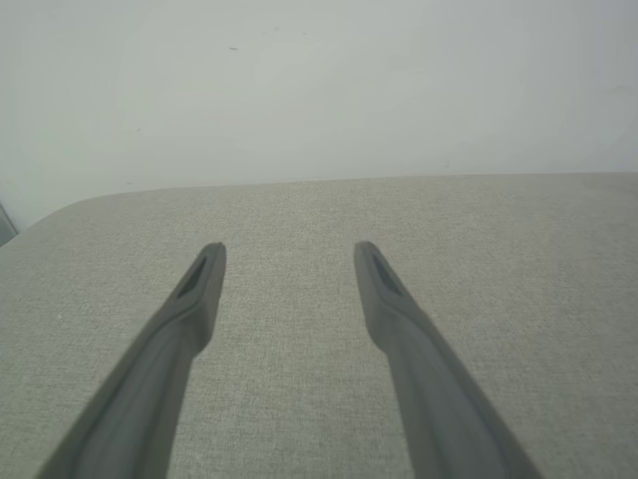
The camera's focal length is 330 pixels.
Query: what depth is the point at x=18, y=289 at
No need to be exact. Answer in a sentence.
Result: The point at x=18, y=289 lies at roughly 28 centimetres from the camera.
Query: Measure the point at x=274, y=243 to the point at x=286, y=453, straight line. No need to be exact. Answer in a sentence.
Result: A string stretched from the point at x=274, y=243 to the point at x=286, y=453 would measure 18 centimetres.
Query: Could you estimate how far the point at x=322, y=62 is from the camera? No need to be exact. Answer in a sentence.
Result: The point at x=322, y=62 lies at roughly 53 centimetres from the camera.
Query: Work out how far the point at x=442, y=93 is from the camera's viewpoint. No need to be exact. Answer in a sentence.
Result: The camera is separated from the point at x=442, y=93 by 56 centimetres.
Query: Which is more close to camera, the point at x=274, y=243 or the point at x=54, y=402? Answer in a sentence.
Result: Of the point at x=274, y=243 and the point at x=54, y=402, the shallower in depth is the point at x=54, y=402.
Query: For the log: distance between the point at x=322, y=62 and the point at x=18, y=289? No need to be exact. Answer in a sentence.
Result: Taking depth into account, the point at x=322, y=62 and the point at x=18, y=289 are 51 centimetres apart.
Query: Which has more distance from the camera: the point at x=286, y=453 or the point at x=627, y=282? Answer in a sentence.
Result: Between the point at x=627, y=282 and the point at x=286, y=453, the more distant from the lens is the point at x=627, y=282.
